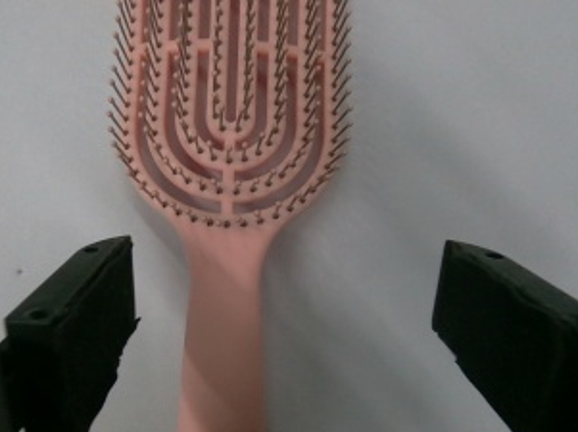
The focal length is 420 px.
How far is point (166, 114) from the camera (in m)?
0.131
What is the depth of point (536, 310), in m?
0.068
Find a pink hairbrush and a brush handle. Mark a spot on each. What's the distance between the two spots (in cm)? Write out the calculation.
Pink hairbrush: at (231, 110), depth ~ 13.0 cm
Brush handle: at (221, 408), depth ~ 11.8 cm
Gap in the image plane ~ 8.8 cm
Depth gap = 13.0 - 11.8 = 1.2 cm
Straight-line distance = sqrt(gap in the image plane**2 + depth gap**2) = sqrt(8.8**2 + 1.2**2) = 8.9 cm
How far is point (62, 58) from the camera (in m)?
0.141
